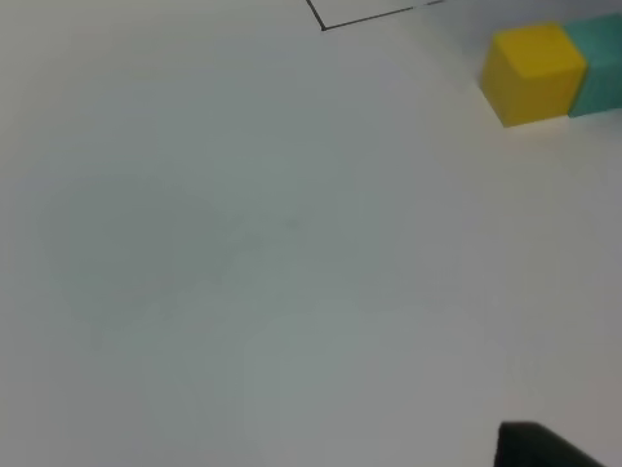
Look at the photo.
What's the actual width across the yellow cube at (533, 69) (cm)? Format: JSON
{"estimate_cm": 4.7}
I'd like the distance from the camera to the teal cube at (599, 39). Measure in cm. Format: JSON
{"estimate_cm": 36.8}
